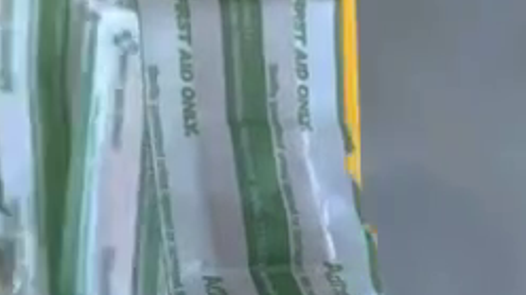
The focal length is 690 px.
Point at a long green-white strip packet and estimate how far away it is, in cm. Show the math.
Location: (268, 243)
Opposite edges: (158, 187), (345, 161)
Apparent span = sqrt((345 - 158)^2 + (187 - 161)^2) = 189 px
True span ≈ 3.1 cm
Distance = focal length * true span / apparent span = 690 * 3.1 / 189 = 11.3 cm
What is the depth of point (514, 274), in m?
1.477
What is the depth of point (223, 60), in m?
0.110
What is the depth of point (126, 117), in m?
0.158
